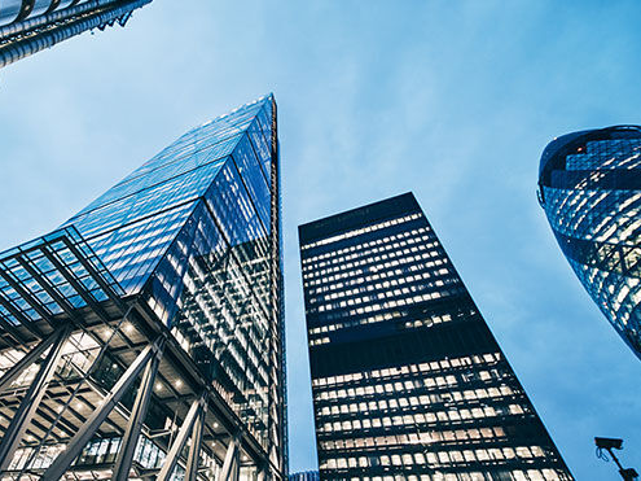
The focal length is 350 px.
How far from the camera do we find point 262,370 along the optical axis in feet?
123

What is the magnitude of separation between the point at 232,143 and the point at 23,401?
47.3 m

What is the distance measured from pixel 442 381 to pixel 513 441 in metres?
14.9

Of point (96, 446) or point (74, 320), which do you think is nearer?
point (74, 320)

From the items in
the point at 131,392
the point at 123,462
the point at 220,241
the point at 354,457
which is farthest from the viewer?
the point at 354,457

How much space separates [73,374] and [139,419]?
710cm

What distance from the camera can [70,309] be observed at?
16903 mm

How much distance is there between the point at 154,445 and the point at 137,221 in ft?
67.6

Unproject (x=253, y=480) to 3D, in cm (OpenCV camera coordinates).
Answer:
(-605, 2062, 2921)

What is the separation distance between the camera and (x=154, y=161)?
65.7m

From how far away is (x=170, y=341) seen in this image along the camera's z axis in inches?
811

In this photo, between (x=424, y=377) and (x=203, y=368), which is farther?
(x=424, y=377)

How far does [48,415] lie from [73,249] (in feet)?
50.3

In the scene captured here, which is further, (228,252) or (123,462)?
(228,252)

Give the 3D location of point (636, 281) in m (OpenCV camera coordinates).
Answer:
(49.31, 6.56, 62.46)

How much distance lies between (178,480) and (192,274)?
1547 centimetres

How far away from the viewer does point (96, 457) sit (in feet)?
76.8

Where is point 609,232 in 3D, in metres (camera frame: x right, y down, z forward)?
(49.52, -1.41, 68.03)

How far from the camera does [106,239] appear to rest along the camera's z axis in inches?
1274

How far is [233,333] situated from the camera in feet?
106

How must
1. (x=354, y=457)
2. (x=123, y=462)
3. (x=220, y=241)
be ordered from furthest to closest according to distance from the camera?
(x=354, y=457)
(x=220, y=241)
(x=123, y=462)

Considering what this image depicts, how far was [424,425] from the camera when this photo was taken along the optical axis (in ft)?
224

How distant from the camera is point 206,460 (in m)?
27.6
